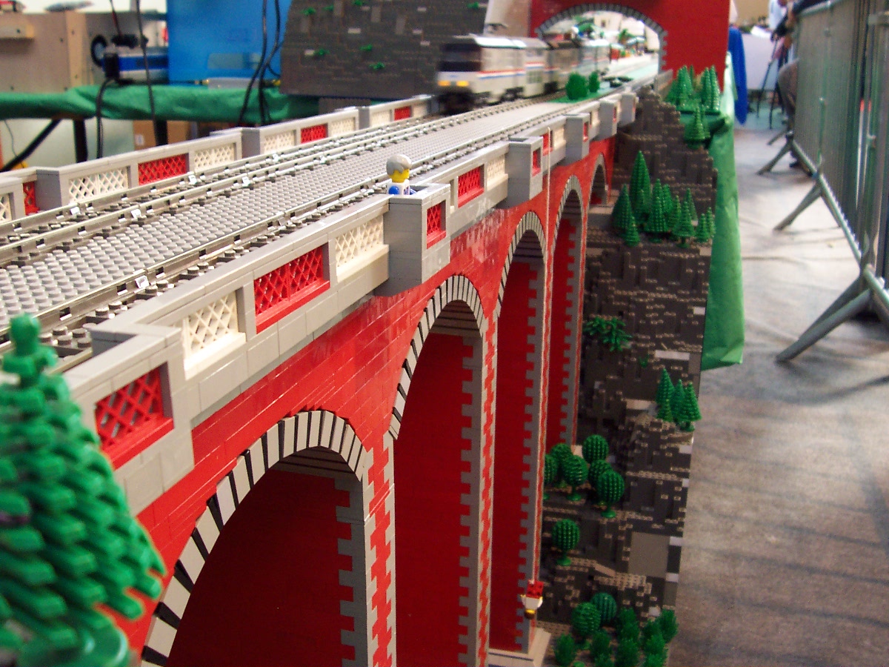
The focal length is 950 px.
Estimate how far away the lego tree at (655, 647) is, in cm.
113.0
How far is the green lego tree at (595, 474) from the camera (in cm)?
114.5
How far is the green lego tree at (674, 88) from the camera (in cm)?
149.0
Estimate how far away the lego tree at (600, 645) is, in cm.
109.0
